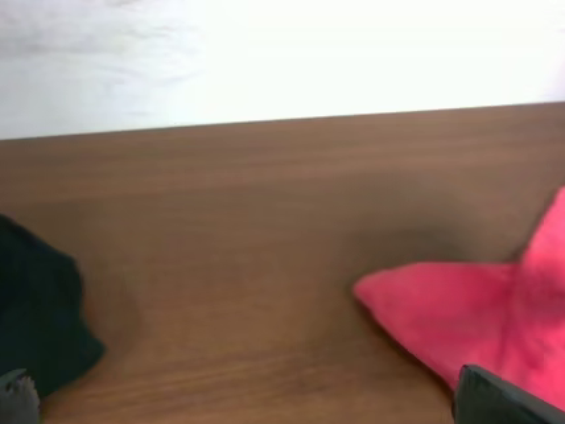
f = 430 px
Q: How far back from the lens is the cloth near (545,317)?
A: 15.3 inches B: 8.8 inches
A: A
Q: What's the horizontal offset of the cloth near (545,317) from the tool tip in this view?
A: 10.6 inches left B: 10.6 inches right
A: B
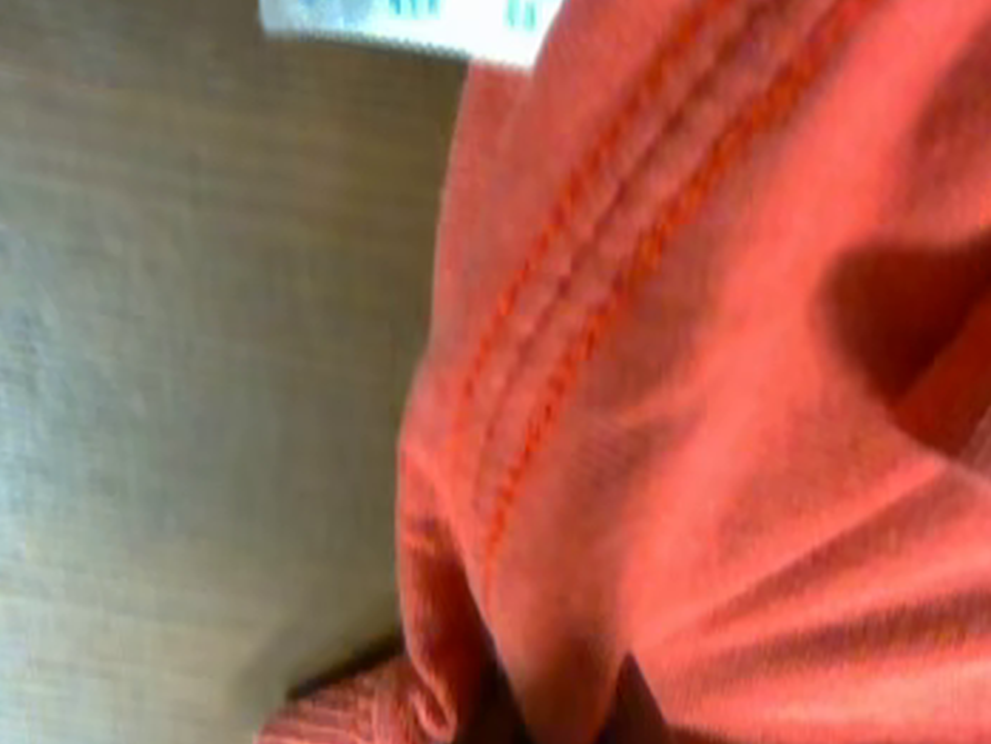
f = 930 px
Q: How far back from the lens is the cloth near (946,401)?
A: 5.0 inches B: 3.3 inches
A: B
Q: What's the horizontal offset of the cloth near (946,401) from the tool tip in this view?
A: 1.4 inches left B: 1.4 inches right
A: B
